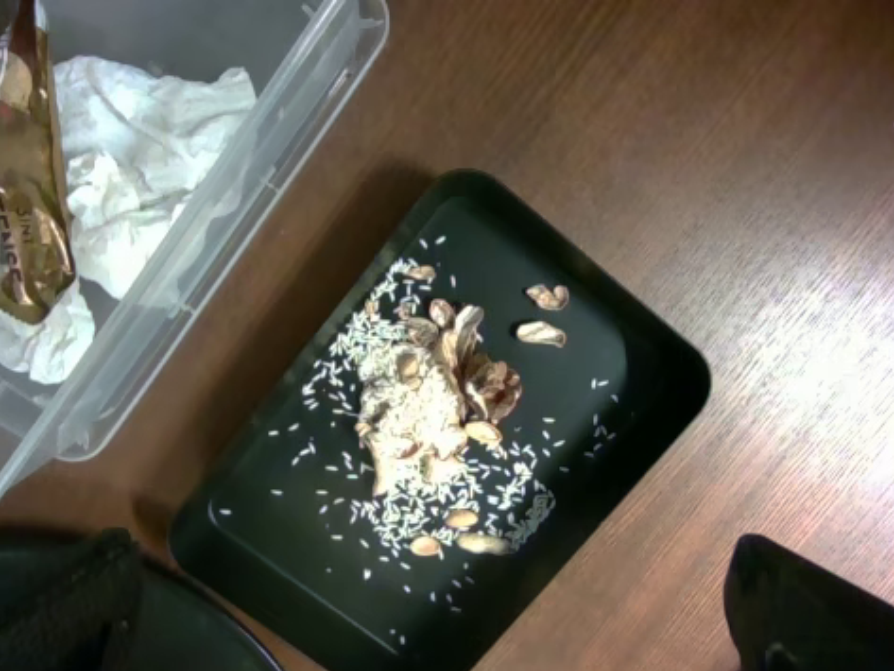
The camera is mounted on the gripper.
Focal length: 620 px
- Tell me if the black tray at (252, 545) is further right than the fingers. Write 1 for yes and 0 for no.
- 0
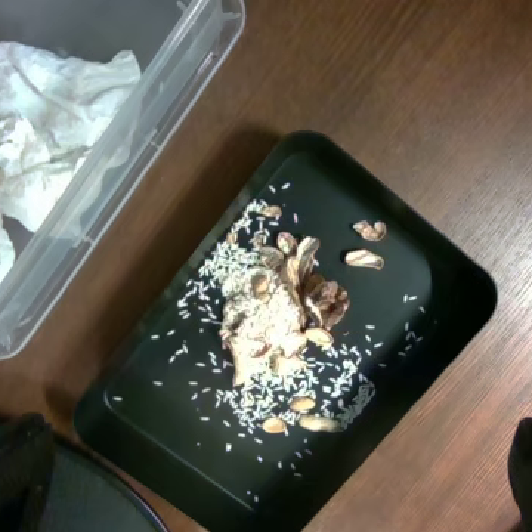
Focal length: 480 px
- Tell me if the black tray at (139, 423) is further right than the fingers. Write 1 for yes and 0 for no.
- 0
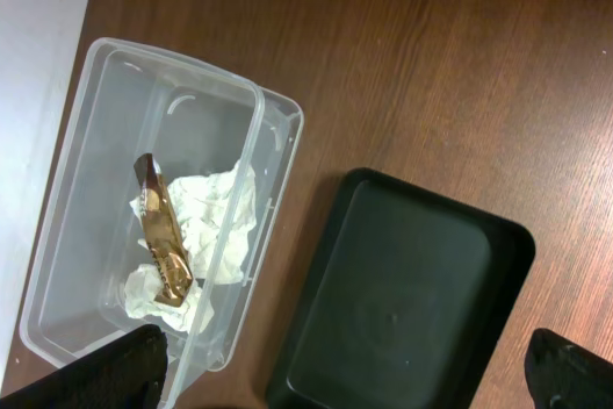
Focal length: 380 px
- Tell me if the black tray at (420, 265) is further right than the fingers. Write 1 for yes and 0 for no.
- 1
